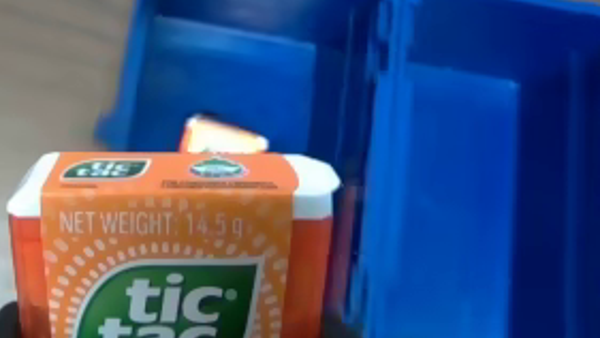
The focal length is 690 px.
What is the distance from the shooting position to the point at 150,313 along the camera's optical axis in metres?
0.078

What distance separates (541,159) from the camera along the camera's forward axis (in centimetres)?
33.4

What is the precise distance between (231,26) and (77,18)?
0.073 meters

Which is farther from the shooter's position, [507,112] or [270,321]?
[507,112]

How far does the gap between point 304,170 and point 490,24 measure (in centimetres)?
23.5

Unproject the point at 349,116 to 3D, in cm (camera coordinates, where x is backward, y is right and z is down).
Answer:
(-27.7, 1.8, -2.1)

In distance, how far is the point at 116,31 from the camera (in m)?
0.312

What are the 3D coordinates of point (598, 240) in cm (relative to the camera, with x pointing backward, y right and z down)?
(-29.2, 10.9, 2.5)

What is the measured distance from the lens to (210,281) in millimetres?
79

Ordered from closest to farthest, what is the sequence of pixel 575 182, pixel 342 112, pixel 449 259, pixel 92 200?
pixel 92 200 < pixel 342 112 < pixel 575 182 < pixel 449 259

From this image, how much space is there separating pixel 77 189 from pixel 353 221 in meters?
0.185

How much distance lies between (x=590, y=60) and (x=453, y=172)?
2.93 inches

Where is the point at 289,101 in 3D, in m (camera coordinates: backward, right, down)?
(-0.329, -0.006, -0.032)

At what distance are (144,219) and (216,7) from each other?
241 millimetres

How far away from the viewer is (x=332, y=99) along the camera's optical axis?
306 millimetres

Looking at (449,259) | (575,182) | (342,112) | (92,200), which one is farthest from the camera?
(449,259)

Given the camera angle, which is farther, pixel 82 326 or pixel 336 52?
pixel 336 52

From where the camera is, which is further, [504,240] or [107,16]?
[504,240]

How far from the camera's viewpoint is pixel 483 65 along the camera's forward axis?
342 mm

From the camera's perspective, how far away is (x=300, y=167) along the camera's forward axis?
8.6 cm

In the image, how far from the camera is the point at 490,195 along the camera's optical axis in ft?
1.138

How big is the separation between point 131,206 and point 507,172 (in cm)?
29.8

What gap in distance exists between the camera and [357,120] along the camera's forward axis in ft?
0.880
